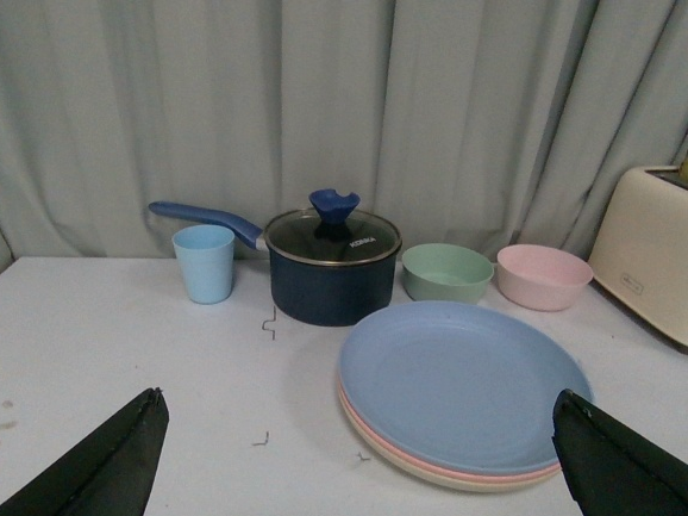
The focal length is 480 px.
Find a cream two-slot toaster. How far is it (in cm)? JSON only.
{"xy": [638, 256], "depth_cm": 58.8}
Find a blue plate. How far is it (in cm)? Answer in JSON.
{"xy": [456, 381], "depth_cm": 47.3}
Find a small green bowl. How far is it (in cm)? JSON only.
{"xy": [451, 273], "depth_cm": 66.7}
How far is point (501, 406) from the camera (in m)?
0.44
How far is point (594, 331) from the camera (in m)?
0.58
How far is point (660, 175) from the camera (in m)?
0.58
